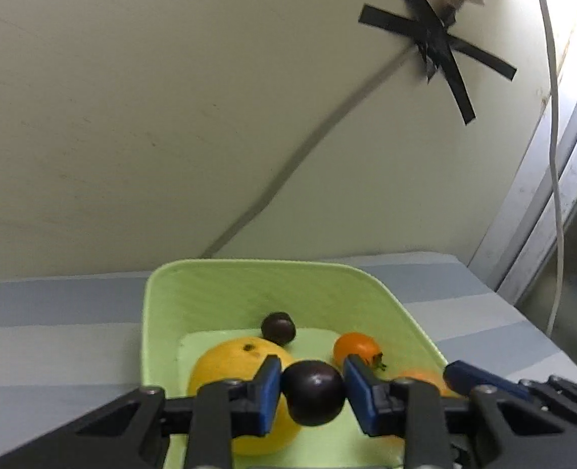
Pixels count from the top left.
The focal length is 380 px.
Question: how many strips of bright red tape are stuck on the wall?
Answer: none, the tape is black

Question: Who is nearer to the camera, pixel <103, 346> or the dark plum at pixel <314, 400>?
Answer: The dark plum at pixel <314, 400>.

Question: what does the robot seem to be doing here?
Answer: it looks like it's moving a small round fruit into or out of a container of fruit.

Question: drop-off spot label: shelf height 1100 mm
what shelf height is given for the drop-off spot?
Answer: 1100 mm

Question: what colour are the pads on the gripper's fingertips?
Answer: the fingertip pads are blue.

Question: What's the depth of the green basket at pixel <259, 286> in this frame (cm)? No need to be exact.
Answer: 27 cm.

